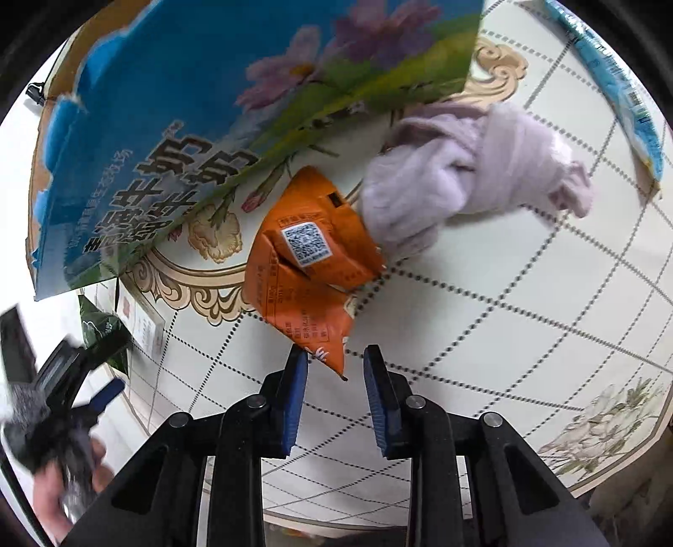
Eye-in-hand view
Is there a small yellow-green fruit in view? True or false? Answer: False
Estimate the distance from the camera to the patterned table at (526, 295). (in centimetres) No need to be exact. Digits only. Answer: 11
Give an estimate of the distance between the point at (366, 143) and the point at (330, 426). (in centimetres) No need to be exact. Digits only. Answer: 18
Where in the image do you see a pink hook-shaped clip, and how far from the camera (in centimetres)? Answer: Not in frame
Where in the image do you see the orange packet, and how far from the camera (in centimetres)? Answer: (303, 269), 10 centimeters
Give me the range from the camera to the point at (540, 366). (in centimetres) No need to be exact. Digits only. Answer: 12
